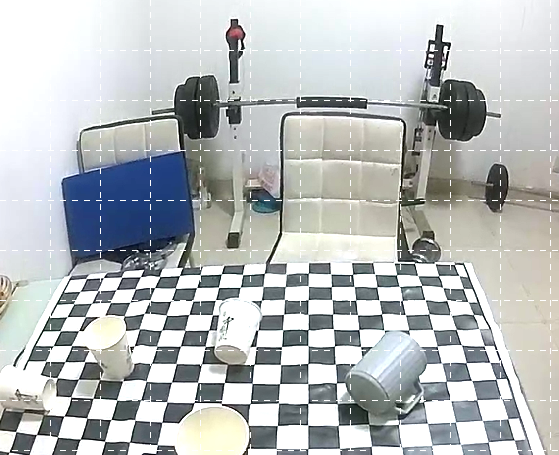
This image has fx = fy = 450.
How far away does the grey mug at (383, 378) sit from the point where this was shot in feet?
1.9 ft
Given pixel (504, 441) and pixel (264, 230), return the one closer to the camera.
pixel (504, 441)
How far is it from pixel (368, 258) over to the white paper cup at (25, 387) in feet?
3.6 ft
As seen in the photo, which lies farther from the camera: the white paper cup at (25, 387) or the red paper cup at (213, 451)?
the white paper cup
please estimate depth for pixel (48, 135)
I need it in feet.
4.4 ft
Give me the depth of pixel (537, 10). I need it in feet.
6.8 ft
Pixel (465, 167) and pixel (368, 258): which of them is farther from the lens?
pixel (465, 167)
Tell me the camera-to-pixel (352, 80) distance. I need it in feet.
7.8 ft
